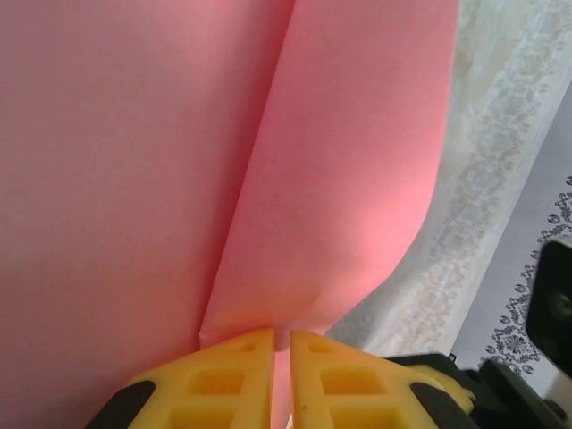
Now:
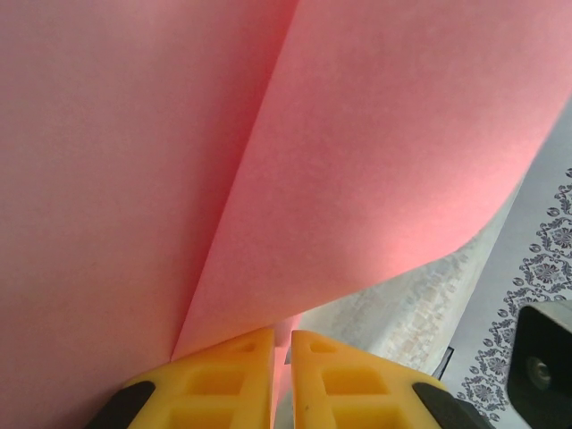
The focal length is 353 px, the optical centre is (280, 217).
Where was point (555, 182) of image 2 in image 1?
[556, 190]
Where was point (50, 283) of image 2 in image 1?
[116, 203]
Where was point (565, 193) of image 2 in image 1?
[565, 200]
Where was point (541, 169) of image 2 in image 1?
[541, 176]
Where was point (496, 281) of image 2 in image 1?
[498, 287]
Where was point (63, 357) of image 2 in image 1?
[119, 272]
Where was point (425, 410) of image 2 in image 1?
on the gripper
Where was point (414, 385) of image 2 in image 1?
on the gripper
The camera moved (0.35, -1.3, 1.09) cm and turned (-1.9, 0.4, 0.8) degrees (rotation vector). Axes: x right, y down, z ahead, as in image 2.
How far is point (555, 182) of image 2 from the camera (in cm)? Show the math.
Match in image 1: (556, 190)
Lens distortion: small
Corrected for the turn = (556, 190) rotated by (1.9, -0.4, -0.8) degrees = (552, 175)
Shift in y = 175 - 182 = -7 px, too small to triangulate
Estimated depth ≈ 50.6 cm
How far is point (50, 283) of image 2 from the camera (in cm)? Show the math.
Match in image 1: (116, 203)
Lens distortion: small
Corrected for the turn = (116, 203) rotated by (1.9, -0.4, -0.8) degrees = (112, 194)
Shift in y = 194 - 283 = -89 px
Pixels from centre = 194 - 217 = -23 px
Depth = (focal length · move down - pixels from centre · move ahead) / shift = (353 · (-1.3) - (-23) · 1.09) / (-89) = (-458.9 - (-25.07)) / (-89) = -433.83 / (-89) = 4.9 cm
